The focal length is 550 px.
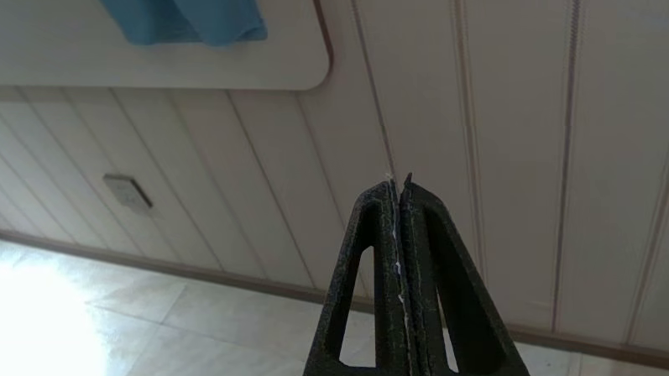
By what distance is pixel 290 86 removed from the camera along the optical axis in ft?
2.325

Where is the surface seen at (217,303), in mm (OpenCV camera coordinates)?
(-270, 268, 1256)

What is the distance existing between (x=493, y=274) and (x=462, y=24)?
1.359 feet

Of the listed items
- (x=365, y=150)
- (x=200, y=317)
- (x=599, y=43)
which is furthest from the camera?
(x=200, y=317)

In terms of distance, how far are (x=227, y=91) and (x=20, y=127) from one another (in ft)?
1.784

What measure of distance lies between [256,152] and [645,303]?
1.990 feet

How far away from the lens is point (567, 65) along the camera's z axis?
552mm

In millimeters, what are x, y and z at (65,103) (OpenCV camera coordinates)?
(-466, -145, 961)

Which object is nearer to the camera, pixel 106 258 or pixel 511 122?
pixel 511 122

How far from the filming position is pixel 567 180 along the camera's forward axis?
2.124ft

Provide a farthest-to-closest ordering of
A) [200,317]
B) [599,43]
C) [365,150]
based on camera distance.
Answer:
[200,317]
[365,150]
[599,43]

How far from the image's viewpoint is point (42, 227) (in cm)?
139.1

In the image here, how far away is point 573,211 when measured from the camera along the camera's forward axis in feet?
2.224

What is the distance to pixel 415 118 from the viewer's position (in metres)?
0.676

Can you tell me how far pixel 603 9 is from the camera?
1.649 ft

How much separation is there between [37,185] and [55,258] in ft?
1.274

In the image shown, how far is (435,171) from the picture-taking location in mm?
723

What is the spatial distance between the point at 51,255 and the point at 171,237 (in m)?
0.583

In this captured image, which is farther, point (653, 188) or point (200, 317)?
point (200, 317)

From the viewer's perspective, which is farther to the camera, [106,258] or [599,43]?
[106,258]

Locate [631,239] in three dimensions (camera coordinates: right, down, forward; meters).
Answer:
(0.374, 0.065, 0.669)

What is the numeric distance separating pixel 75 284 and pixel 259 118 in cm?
93.8

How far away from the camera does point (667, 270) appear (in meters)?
0.682
